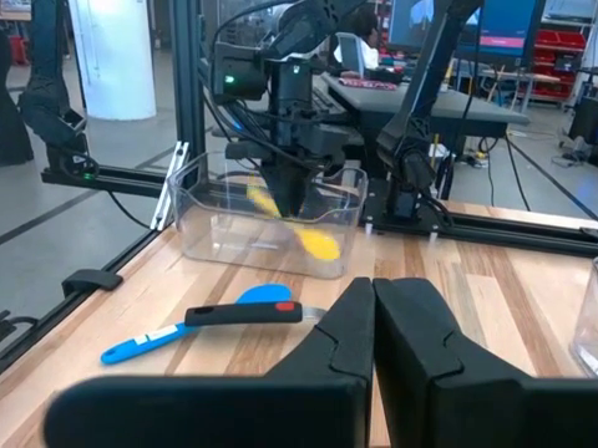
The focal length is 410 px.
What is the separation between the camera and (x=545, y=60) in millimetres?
4478

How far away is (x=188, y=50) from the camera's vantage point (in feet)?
2.023

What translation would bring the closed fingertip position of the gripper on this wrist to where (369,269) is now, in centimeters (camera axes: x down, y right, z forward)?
(4.5, 8.0, 45.7)

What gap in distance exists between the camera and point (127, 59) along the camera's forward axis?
12.165 feet

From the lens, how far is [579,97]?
4.331 metres

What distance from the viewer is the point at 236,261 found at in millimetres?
559

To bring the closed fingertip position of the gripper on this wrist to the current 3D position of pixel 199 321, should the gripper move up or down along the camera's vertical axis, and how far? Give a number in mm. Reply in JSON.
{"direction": "down", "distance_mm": 79}

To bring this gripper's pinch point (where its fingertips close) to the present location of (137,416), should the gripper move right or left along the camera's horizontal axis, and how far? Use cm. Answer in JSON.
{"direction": "left", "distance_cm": 3.4}

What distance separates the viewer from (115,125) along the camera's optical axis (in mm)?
3936

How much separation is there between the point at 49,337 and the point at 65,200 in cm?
259.8

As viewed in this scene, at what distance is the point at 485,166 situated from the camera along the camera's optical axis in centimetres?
373.4

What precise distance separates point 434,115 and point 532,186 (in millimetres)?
2969

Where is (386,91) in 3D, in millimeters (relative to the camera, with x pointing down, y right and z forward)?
(-384, 256, 1153)

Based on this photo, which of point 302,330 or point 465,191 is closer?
point 302,330

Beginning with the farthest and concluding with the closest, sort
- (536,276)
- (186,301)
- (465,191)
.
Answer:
(465,191)
(536,276)
(186,301)

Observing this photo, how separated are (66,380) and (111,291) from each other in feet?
0.437

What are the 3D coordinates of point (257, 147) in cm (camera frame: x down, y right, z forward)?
(-9.3, -4.9, 49.7)

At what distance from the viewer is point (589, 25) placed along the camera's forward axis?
4189 millimetres

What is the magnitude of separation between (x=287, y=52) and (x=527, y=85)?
5.162m

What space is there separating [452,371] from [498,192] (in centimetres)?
350.5

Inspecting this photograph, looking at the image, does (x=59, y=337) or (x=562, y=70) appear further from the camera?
(x=562, y=70)

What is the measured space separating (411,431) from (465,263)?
57.6cm

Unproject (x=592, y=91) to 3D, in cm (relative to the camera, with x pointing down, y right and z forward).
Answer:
(-150.9, 332.8, 427.9)

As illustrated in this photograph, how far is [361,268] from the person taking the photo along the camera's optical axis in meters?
0.564

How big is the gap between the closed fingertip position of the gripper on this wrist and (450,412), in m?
0.058

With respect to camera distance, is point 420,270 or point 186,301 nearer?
point 186,301

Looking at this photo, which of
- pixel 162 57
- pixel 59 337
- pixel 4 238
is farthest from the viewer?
pixel 162 57
